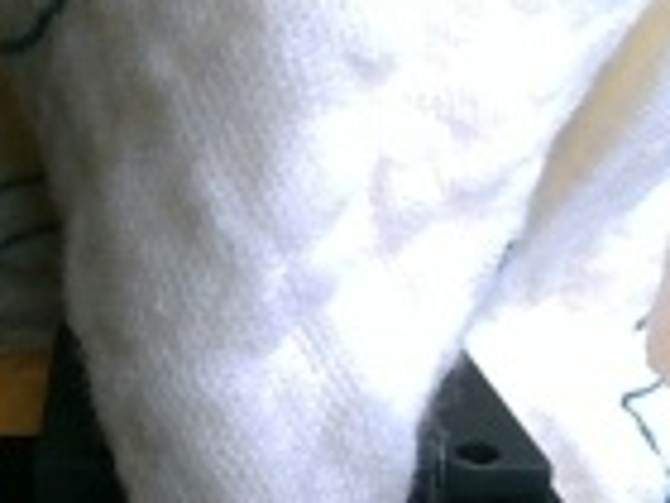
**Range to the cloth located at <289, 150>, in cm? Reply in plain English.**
Seen from the camera, the cloth located at <289, 150> lies at a depth of 7.2 centimetres.

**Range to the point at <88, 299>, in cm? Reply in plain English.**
Seen from the camera, the point at <88, 299> lies at a depth of 7.4 centimetres.

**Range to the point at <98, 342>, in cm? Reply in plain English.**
Seen from the camera, the point at <98, 342> lies at a depth of 7.4 centimetres.

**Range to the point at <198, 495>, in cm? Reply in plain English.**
Seen from the camera, the point at <198, 495> lies at a depth of 7.1 centimetres.

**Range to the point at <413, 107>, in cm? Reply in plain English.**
Seen from the camera, the point at <413, 107> lies at a depth of 7.6 centimetres.

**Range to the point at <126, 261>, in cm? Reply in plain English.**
Seen from the camera, the point at <126, 261> lies at a depth of 7.2 centimetres.

